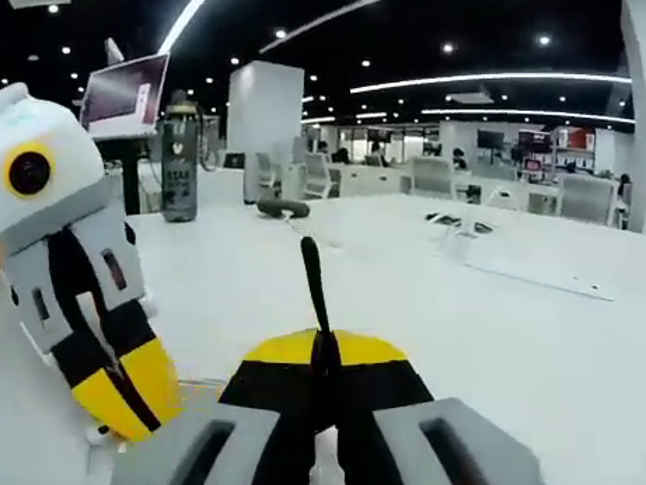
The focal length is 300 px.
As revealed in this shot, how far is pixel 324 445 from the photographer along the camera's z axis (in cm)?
11.2

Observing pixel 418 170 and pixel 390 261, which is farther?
pixel 418 170

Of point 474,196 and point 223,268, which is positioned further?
point 474,196

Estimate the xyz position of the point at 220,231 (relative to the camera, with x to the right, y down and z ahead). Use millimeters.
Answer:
(-171, -15, 475)

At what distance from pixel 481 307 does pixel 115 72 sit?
106.2 centimetres

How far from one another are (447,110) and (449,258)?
555.0cm

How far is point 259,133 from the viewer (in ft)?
14.62

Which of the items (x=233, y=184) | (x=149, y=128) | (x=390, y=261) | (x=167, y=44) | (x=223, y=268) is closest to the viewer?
(x=223, y=268)

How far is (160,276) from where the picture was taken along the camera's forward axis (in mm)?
274

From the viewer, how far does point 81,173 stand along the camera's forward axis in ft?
0.35

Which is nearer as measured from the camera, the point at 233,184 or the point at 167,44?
the point at 233,184

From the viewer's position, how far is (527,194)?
1833 millimetres

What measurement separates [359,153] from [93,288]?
209.57 inches

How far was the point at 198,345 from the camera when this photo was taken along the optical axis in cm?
17.8

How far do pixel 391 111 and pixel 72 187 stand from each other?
18.476 feet

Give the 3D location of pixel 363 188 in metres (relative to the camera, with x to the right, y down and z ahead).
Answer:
(0.417, -0.550, 2.981)

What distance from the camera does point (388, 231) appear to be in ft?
1.75

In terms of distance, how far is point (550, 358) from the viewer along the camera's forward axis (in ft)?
0.52

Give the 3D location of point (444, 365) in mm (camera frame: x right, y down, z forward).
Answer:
(79, 83, 172)

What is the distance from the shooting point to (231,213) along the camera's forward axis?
2.053ft

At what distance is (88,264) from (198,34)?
479.5 cm

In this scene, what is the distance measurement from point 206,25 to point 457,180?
3869 mm

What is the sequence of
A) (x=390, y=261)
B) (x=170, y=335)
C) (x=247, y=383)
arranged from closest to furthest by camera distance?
(x=247, y=383), (x=170, y=335), (x=390, y=261)
